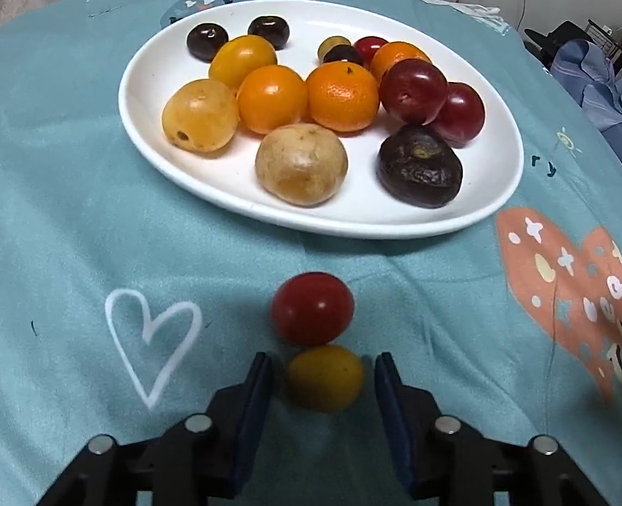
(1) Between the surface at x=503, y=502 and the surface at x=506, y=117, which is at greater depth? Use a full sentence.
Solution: Between the surface at x=503, y=502 and the surface at x=506, y=117, the greater distance from the camera belongs to the surface at x=506, y=117.
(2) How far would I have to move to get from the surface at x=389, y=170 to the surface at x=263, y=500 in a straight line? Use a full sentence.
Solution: The surface at x=263, y=500 lies at a distance from the surface at x=389, y=170 of about 0.155m.
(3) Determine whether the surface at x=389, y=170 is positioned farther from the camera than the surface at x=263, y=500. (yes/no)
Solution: Yes
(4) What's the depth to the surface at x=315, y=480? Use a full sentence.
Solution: The distance between the lens and the surface at x=315, y=480 is 0.103m.
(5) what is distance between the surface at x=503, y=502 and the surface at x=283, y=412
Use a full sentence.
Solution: The segment joining the surface at x=503, y=502 and the surface at x=283, y=412 has a length of 0.112m.
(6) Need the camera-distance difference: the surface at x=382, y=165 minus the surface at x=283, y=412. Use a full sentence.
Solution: Taking the surface at x=283, y=412 as the reference, the surface at x=382, y=165 is farther away by 0.047m.
